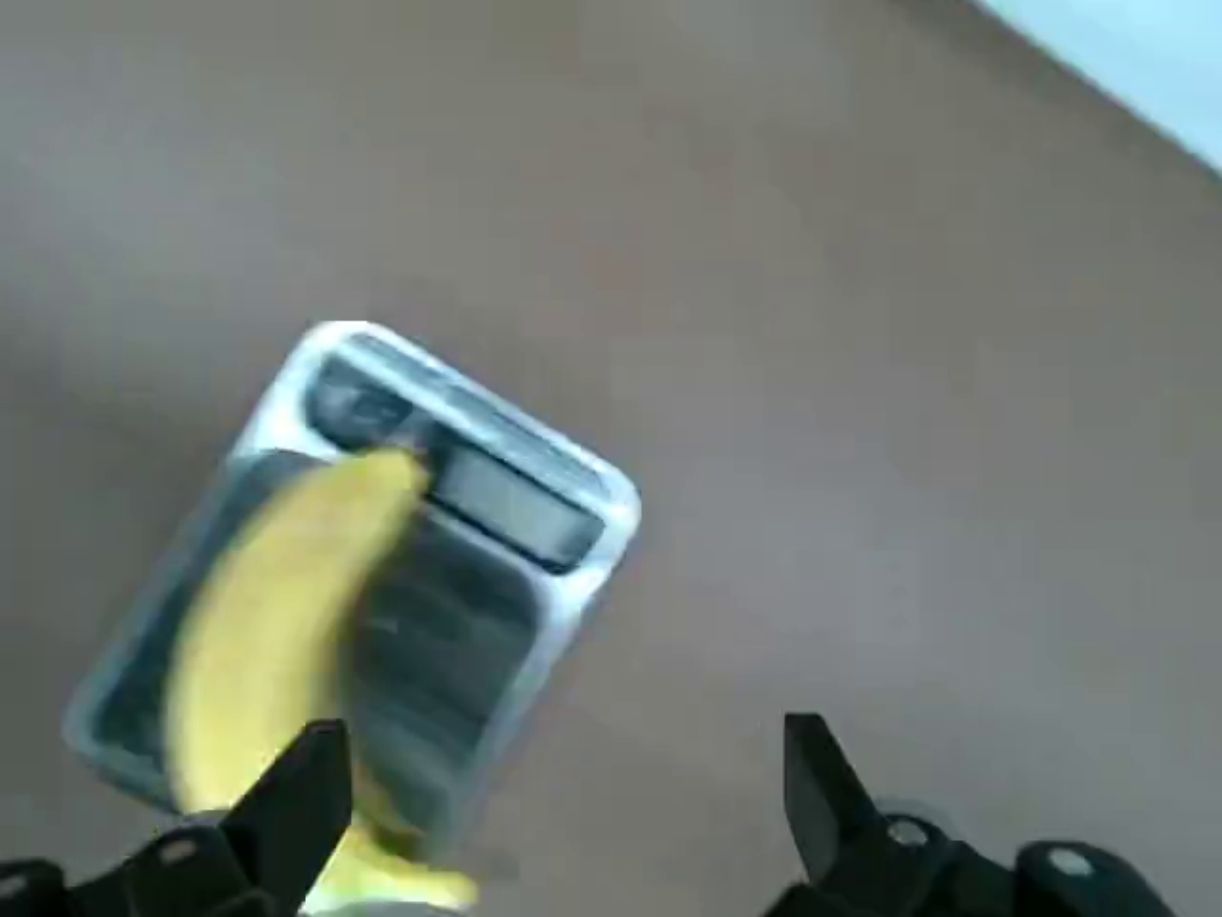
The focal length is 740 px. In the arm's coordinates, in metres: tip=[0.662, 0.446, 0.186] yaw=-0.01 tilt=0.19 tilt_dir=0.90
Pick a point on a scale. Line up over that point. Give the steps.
Scale: pixel (382, 572)
Where the gripper would land: (552, 607)
Error right in the picture ≈ -0.067 m
Error up in the picture ≈ 0.015 m
Picture right, in the arm's axes = (cos(yaw), sin(yaw)) = (cos(-0.01), sin(-0.01)) = (1.000, -0.010)
Picture up, in the arm's axes = (-sin(yaw), cos(yaw)) = (0.010, 1.000)
Move = error right · picture right + error up · picture up = -0.067 · (1.000, -0.010) + 0.015 · (0.010, 1.000) = (-0.067, 0.016) m
Goal = tip + move = (0.662, 0.446) + (-0.067, 0.016) = (0.595, 0.462) m
Length of the move = √((-0.067)² + 0.016²) = 0.069 m
Lined up before moving (within 0.02 m)? 0.069 ≥ 0.02, so no
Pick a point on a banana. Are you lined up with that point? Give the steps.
Banana: pixel (268, 631)
Where the gripper would land: (552, 607)
Error right in the picture ≈ -0.101 m
Error up in the picture ≈ -0.001 m
Picture right, in the arm's axes = (cos(yaw), sin(yaw)) = (cos(-0.01), sin(-0.01)) = (1.000, -0.010)
Picture up, in the arm's axes = (-sin(yaw), cos(yaw)) = (0.010, 1.000)
Move = error right · picture right + error up · picture up = -0.101 · (1.000, -0.010) + (-0.001) · (0.010, 1.000) = (-0.101, 0.000) m
Goal = tip + move = (0.662, 0.446) + (-0.101, 0.000) = (0.561, 0.446) m
Length of the move = √((-0.101)² + 0.000²) = 0.101 m
Lined up (within 0.02 m)? 0.101 ≥ 0.02, so no
